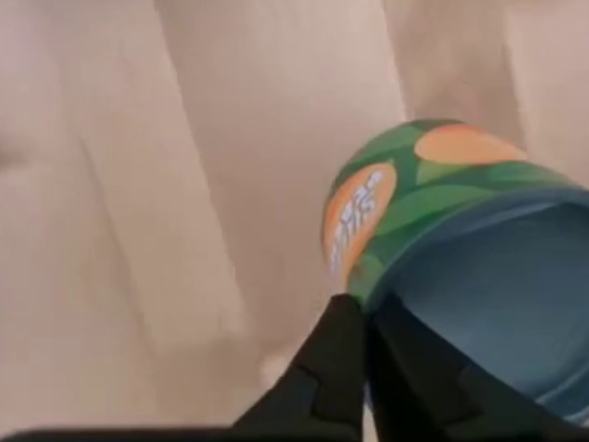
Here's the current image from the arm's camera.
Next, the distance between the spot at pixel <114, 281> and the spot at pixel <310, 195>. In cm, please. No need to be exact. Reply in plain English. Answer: It's about 10 cm.
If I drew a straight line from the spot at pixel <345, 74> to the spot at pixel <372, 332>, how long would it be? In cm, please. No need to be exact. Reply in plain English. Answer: About 16 cm apart.
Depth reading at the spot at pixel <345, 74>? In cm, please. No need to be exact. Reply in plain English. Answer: Somewhere near 23 cm.
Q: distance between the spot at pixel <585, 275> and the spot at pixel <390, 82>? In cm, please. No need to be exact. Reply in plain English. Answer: roughly 14 cm
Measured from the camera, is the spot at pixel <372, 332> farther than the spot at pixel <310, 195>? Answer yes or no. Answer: no
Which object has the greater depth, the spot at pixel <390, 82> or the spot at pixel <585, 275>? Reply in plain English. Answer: the spot at pixel <390, 82>
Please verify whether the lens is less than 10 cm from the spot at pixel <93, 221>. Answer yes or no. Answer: no
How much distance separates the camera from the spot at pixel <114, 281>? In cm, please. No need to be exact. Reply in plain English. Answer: Somewhere near 24 cm.
